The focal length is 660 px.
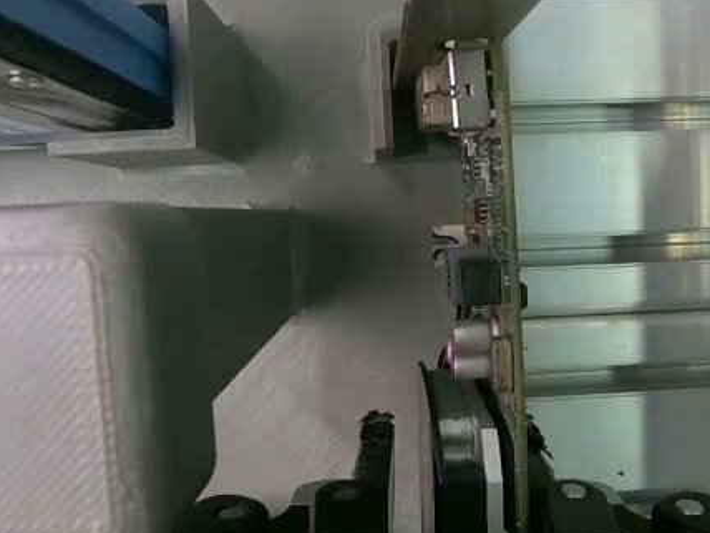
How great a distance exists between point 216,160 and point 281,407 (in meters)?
0.074

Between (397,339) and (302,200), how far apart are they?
0.161 ft

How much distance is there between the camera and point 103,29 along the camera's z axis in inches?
4.74

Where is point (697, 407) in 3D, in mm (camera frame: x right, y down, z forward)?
(106, 44, 193)

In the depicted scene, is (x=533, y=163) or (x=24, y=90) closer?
(x=24, y=90)

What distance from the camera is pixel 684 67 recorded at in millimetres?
184

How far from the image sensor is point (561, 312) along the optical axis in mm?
194

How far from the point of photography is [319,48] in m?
0.187

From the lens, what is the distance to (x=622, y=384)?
0.194 meters

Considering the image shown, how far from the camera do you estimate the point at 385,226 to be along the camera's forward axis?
0.622ft

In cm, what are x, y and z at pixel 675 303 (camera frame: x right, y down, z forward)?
(9.8, 1.1, 19.1)

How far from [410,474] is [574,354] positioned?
6.1 cm

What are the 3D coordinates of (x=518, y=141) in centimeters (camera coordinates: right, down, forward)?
(4.9, -3.7, 19.0)

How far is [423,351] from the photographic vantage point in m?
0.192

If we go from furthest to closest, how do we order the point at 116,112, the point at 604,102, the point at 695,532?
the point at 604,102
the point at 116,112
the point at 695,532

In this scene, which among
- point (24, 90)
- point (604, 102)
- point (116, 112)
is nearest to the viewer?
point (24, 90)

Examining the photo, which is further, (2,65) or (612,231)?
(612,231)

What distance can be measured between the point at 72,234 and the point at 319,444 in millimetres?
157

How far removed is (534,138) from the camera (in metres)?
0.190

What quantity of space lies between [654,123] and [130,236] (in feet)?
0.579

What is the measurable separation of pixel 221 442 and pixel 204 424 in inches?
5.55

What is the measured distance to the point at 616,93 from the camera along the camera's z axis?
18.6 cm

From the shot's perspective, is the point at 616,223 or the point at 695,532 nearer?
the point at 695,532
